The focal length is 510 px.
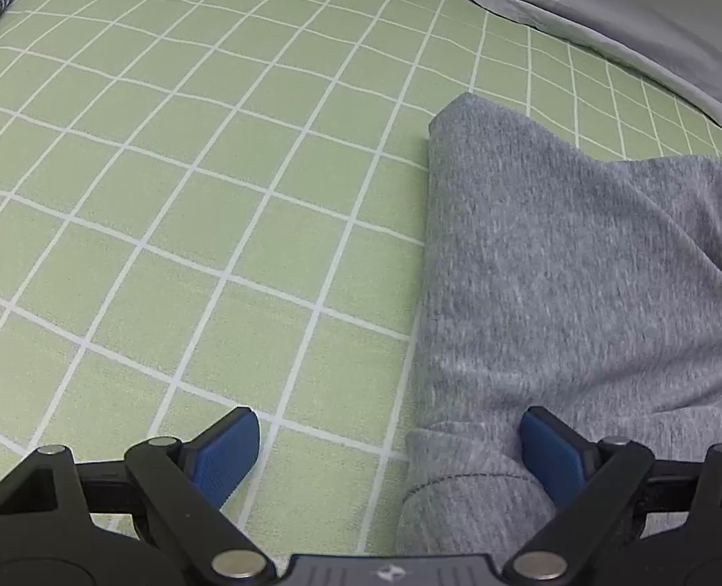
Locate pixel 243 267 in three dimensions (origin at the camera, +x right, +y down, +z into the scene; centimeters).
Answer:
(-4.6, -1.0, 19.5)

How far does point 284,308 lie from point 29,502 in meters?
0.12

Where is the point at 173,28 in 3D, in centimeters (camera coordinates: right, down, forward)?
(-11.7, -16.2, 27.0)

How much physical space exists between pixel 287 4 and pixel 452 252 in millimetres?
241

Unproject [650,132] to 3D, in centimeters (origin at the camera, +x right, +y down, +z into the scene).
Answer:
(21.8, -12.4, 33.1)

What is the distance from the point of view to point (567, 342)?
0.16 m

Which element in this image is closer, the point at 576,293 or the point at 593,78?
the point at 576,293

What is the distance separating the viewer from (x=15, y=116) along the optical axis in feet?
0.69

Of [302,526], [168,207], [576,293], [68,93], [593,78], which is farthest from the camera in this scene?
[593,78]

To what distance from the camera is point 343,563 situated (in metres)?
0.06

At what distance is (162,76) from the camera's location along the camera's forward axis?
0.24 m

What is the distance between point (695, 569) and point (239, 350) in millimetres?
156

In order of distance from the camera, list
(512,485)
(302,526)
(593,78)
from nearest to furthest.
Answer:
1. (512,485)
2. (302,526)
3. (593,78)

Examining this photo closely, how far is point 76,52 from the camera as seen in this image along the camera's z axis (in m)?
0.24

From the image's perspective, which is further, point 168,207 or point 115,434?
point 168,207

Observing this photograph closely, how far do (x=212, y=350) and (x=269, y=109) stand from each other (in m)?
0.13

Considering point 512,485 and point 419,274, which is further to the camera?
point 419,274

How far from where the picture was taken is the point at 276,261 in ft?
0.66

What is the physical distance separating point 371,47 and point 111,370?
24.2 centimetres

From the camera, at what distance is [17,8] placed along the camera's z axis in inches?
10.34

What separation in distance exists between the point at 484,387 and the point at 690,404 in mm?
102

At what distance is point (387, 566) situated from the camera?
61mm

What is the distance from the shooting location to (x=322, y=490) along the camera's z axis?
15.8cm
